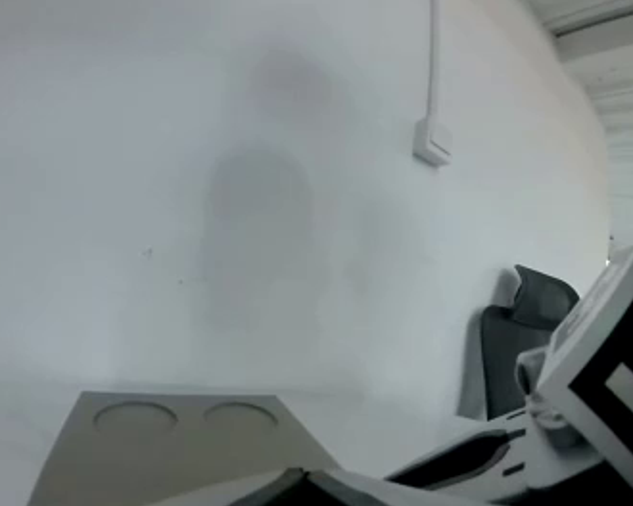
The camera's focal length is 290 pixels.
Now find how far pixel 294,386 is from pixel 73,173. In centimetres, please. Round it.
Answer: 52 cm
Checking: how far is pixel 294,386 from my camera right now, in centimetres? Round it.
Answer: 50 cm
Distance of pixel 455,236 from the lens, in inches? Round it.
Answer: 29 in
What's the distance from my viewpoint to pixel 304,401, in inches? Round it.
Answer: 18 in
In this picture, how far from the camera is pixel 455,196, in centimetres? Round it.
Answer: 74 cm
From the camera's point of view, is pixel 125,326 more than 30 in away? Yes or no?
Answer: No
